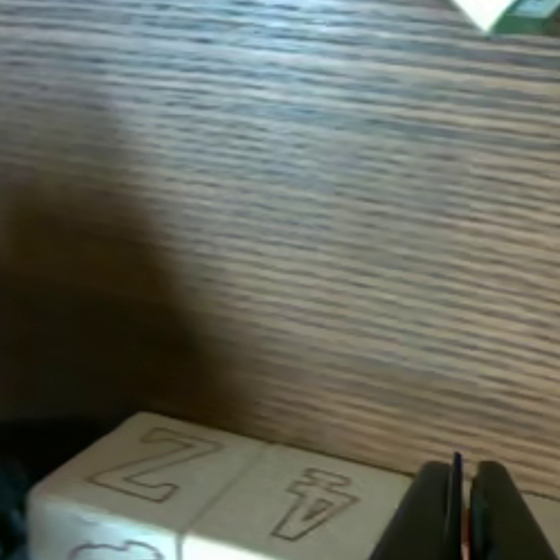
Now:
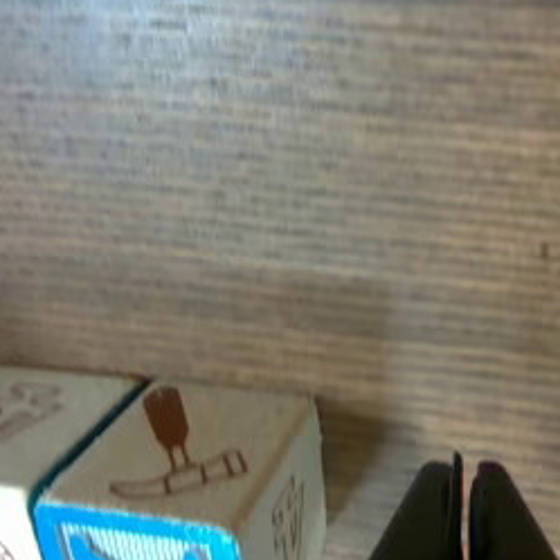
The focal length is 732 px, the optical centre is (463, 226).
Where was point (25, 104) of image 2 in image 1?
[375, 221]
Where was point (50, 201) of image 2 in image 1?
[375, 307]
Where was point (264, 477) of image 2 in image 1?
out of view
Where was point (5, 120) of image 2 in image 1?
[353, 232]
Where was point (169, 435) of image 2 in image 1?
hidden
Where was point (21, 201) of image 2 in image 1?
[346, 303]
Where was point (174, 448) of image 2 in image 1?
hidden
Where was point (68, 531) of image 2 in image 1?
out of view
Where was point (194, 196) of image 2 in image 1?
[517, 322]
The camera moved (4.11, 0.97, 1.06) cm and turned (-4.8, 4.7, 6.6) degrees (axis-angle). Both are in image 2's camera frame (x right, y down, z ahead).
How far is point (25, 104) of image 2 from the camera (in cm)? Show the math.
In image 1: (375, 221)
Lens distortion: small
Corrected for the turn = (375, 221) rotated by (4.8, -4.7, -6.6) degrees = (309, 173)
Shift in x = 309 − 25 = 284 px
Pixels from centre = 309 − 463 = -154 px
Depth = (focal length × move right − pixels from centre × move ahead) ÷ shift = (732 × 4.11 − (-154) × 1.06) ÷ 284 = (3008.52 − (-163.24)) ÷ 284 = 3171.76 ÷ 284 = 11.2 cm
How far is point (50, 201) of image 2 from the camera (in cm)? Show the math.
In image 1: (375, 307)
Lens distortion: small
Corrected for the turn = (375, 307) rotated by (4.8, -4.7, -6.6) degrees = (321, 259)
Shift in x = 321 − 50 = 271 px
Pixels from centre = 321 − 463 = -142 px
Depth = (focal length × move right − pixels from centre × move ahead) ÷ shift = (732 × 4.11 − (-142) × 1.06) ÷ 271 = (3008.52 − (-150.52)) ÷ 271 = 3159.04 ÷ 271 = 11.7 cm
